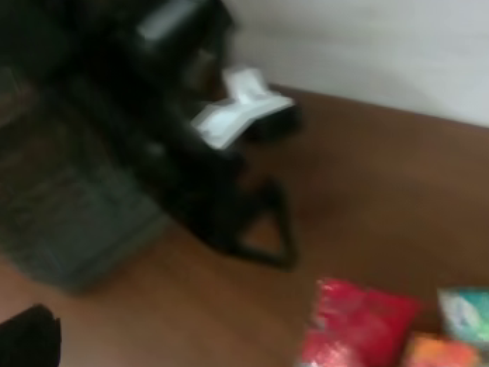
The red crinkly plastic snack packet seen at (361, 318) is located 0.374 m from the end effector's fingertips.
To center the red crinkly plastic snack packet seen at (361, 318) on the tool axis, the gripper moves 0.082 m to the right and 0.248 m down.
